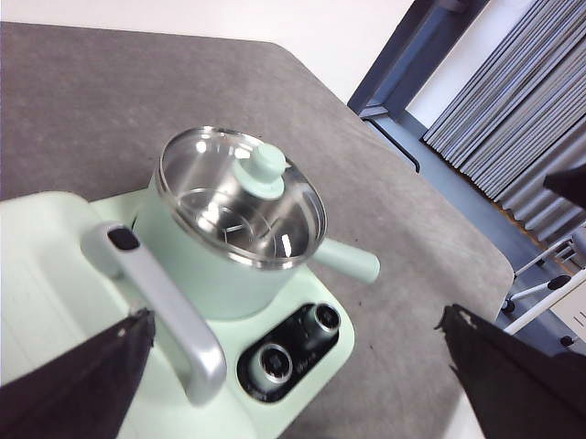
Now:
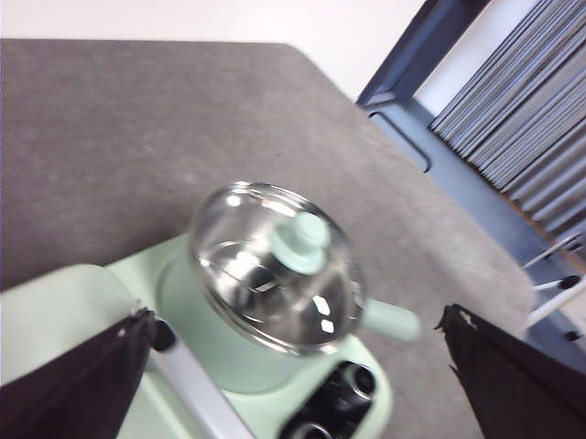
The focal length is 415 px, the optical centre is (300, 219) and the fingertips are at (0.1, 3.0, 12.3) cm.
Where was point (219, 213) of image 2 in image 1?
[189, 158]
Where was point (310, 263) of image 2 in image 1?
[271, 190]
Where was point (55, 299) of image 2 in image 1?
[31, 214]
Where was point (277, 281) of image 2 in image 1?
[244, 222]
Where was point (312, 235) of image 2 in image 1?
[271, 160]
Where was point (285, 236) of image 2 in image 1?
[246, 165]
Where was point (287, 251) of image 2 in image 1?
[249, 178]
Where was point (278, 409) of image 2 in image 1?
[245, 334]
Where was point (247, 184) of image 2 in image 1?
[213, 128]
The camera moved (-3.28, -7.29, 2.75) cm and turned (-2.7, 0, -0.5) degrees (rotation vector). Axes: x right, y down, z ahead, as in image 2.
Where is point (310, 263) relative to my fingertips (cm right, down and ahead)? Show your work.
Match in image 1: (271, 190)
Lens distortion: small
Without the rotation = (271, 190) rotated by (2.7, 0, 0.5) degrees = (271, 170)
Shift in y = 170 − 263 = -93 px
Pixels from centre = 170 − 219 = -49 px
Depth = (focal length × move down − pixels from centre × move ahead) ÷ shift = (415 × (-7.29) − (-49) × 2.75) ÷ (-93) = (-3025.35 − (-134.75)) ÷ (-93) = -2890.6 ÷ (-93) = 31.1 cm
Right of the camera = (x − centre x) × depth ÷ focal length = (310 − 300) × 31.1 ÷ 415 = 0.7 cm
Down from the camera = (y − centre y) × depth ÷ focal length = (263 − 219) × 31.1 ÷ 415 = 3.3 cm
From the fingertips = (right, down, depth) − fingertips = (0.7, 3.3, 31.1) − (0.1, 3.0, 12.3) = (0.6, 0.3, 18.8) cm
Between the fingers? no
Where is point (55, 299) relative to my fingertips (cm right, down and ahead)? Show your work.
Match in image 1: (31, 214)
Lens distortion: small
Without the rotation = (31, 214) rotated by (2.7, 0, 0.5) degrees = (31, 192)
Shift in y = 192 − 299 = -107 px
Pixels from centre = 192 − 219 = -27 px
Depth = (focal length × move down − pixels from centre × move ahead) ÷ shift = (415 × (-7.29) − (-27) × 2.75) ÷ (-107) = (-3025.35 − (-74.25)) ÷ (-107) = -2951.1 ÷ (-107) = 27.6 cm
Right of the camera ≈ -16.1 cm
Down from the camera ≈ 5.3 cm
From the fingertips = (right, down, depth) − fingertips = (-16.1, 5.3, 27.6) − (0.1, 3.0, 12.3) = (-16.2, 2.3, 15.3) cm
Between the fingers? no
